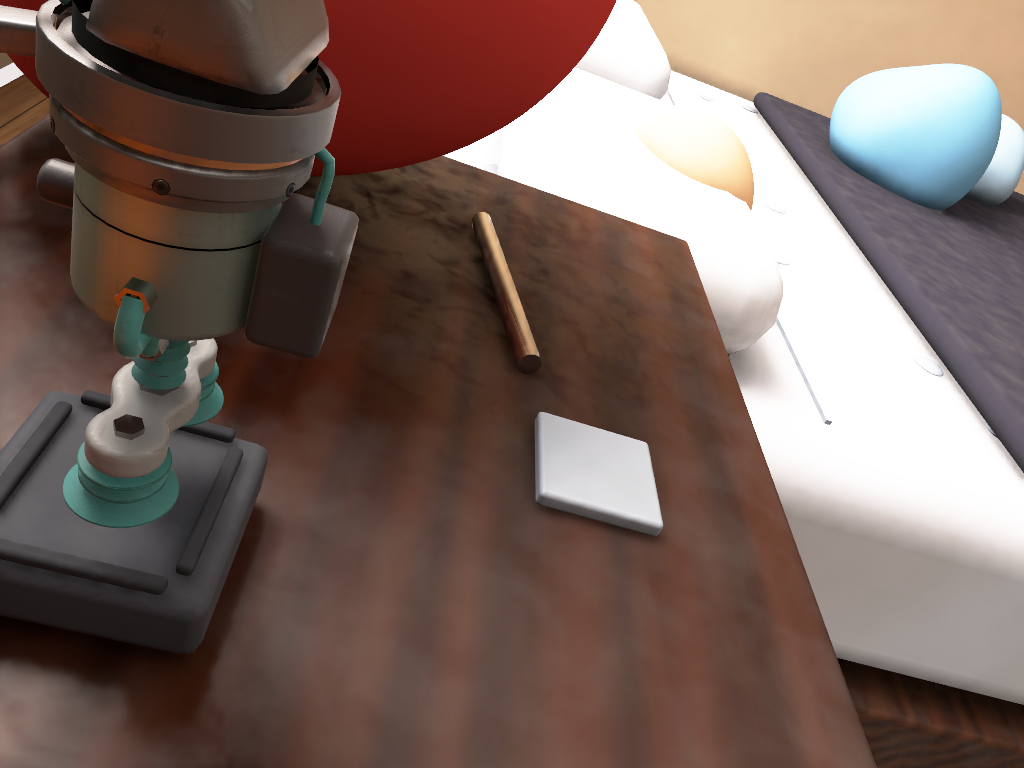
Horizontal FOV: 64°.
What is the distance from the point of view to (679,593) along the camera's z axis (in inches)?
15.96

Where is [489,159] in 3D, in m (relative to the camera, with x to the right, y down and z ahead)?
(-0.035, -0.349, 1.268)

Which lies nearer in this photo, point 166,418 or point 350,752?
point 166,418

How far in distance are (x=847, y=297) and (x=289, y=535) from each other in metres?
1.206

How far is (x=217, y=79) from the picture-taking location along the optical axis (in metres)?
0.175

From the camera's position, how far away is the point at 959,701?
1189 millimetres

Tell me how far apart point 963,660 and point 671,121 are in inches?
32.29

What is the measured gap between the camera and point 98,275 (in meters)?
0.212

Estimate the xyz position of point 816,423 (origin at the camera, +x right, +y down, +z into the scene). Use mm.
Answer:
(362, 47, 968)

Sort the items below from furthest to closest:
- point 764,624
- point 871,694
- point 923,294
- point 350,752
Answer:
1. point 923,294
2. point 871,694
3. point 764,624
4. point 350,752

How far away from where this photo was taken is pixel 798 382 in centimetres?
103.7

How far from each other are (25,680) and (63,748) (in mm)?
28

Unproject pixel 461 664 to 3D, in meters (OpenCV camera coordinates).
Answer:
(-0.020, 0.113, 0.329)

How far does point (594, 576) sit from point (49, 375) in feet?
0.887

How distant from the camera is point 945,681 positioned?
44.72 inches

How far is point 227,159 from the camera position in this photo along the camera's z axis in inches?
7.31

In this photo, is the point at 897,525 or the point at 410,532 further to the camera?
the point at 897,525

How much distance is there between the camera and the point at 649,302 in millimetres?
653

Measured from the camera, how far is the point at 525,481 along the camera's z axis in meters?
0.431

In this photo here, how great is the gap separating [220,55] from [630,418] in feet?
1.244

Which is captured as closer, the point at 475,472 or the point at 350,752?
the point at 350,752

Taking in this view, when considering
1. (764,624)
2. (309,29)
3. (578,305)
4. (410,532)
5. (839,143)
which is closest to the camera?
(309,29)

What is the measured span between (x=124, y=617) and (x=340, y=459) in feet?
0.456
